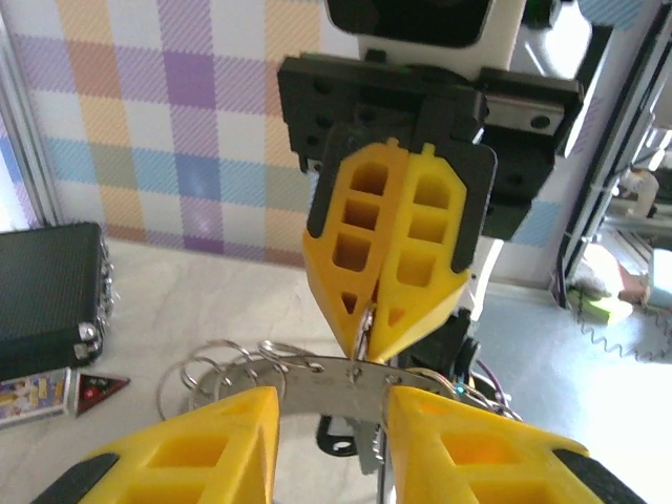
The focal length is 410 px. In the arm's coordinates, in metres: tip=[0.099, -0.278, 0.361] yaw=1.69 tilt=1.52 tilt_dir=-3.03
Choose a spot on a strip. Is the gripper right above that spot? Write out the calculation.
Strip: at (316, 379)
Where the gripper would land: below the picture
Offset right in the picture ≈ -0.003 m
Offset up in the picture ≈ 0.026 m
Picture right, in the arm's axes = (cos(yaw), sin(yaw)) = (cos(1.69), sin(1.69)) = (-0.119, 0.993)
Picture up, in the arm's axes = (-sin(yaw), cos(yaw)) = (-0.993, -0.119)
Move = offset right * picture right + offset up * picture up = -0.003 * (-0.119, 0.993) + 0.026 * (-0.993, -0.119) = (-0.025, -0.006) m
Target = tip + move = (0.099, -0.278) + (-0.025, -0.006) = (0.074, -0.284) m
Length of the move = sqrt((-0.025)^2 + (-0.006)^2) = 0.026 m
Lined up (within 0.02 m)? 0.026 >= 0.02, so no
